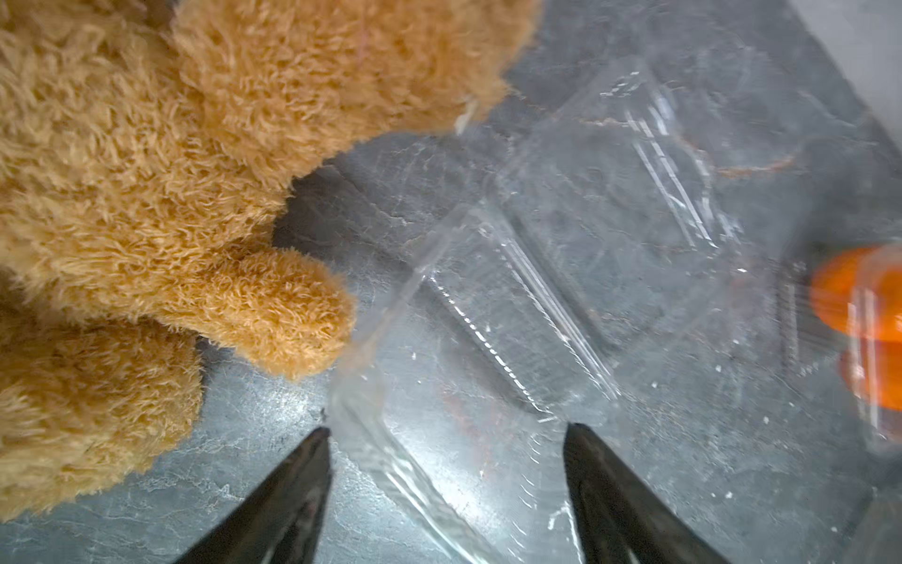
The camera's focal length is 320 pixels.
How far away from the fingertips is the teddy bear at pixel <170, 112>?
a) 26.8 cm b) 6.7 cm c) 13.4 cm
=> c) 13.4 cm
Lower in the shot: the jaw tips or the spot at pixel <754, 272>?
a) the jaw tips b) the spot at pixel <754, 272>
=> a) the jaw tips
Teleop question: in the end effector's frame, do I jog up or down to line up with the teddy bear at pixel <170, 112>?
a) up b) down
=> a) up
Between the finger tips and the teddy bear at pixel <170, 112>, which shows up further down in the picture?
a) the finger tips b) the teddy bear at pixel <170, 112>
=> a) the finger tips
